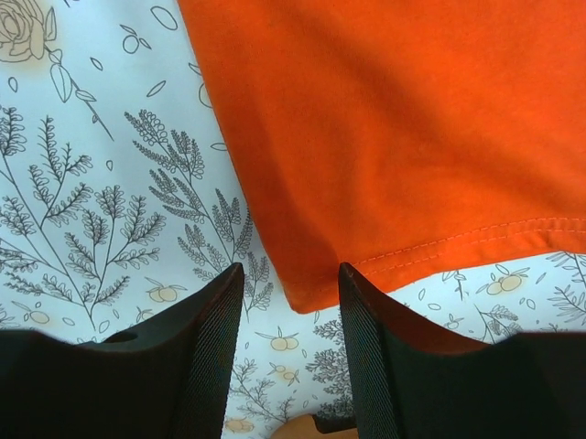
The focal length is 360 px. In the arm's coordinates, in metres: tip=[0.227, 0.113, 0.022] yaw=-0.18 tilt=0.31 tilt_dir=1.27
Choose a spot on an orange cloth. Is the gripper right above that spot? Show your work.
Orange cloth: at (406, 136)
Spot straight below the gripper: (289, 256)
Gap right in the image ~ 0.042 m
Gap up in the image ~ 0.053 m
Image right, in the arm's axes = (cos(yaw), sin(yaw)) = (cos(-0.18), sin(-0.18)) = (0.984, -0.179)
Image up, in the arm's axes = (-sin(yaw), cos(yaw)) = (0.179, 0.984)
Move = gap right * image right + gap up * image up = 0.042 * (0.984, -0.179) + 0.053 * (0.179, 0.984) = (0.051, 0.045) m
New position = tip + move = (0.227, 0.113) + (0.051, 0.045) = (0.278, 0.158) m
Distance to move = sqrt(0.051**2 + 0.045**2) = 0.068 m
Lined up (within 0.02 m)? 0.068 >= 0.02, so no
